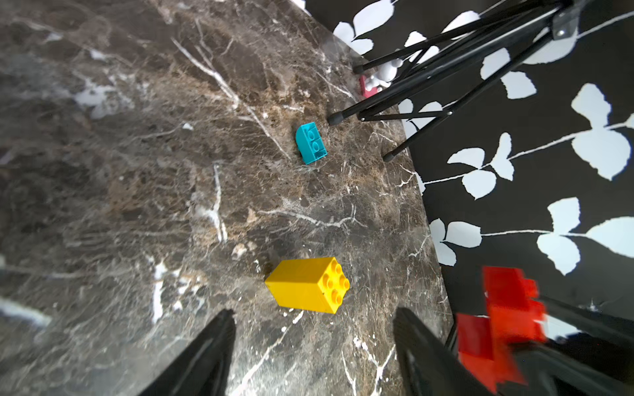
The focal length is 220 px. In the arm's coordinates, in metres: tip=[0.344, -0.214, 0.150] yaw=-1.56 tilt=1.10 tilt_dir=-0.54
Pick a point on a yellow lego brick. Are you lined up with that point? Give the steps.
Yellow lego brick: pixel (309, 283)
Spot straight below the gripper: (194, 305)
Error right in the image ≈ 0.065 m
Error up in the image ≈ 0.015 m
Image right, in the arm's axes = (cos(yaw), sin(yaw)) = (cos(-1.56), sin(-1.56)) = (0.011, -1.000)
Image up, in the arm's axes = (-sin(yaw), cos(yaw)) = (1.000, 0.011)
Move = error right × image right + error up × image up = 0.065 × (0.011, -1.000) + 0.015 × (1.000, 0.011) = (0.016, -0.065) m
New position = tip + move = (0.344, -0.214) + (0.016, -0.065) = (0.360, -0.279) m
Distance to move = √(0.016² + (-0.065)²) = 0.067 m
Lined up (within 0.02 m)? 0.067 ≥ 0.02, so no
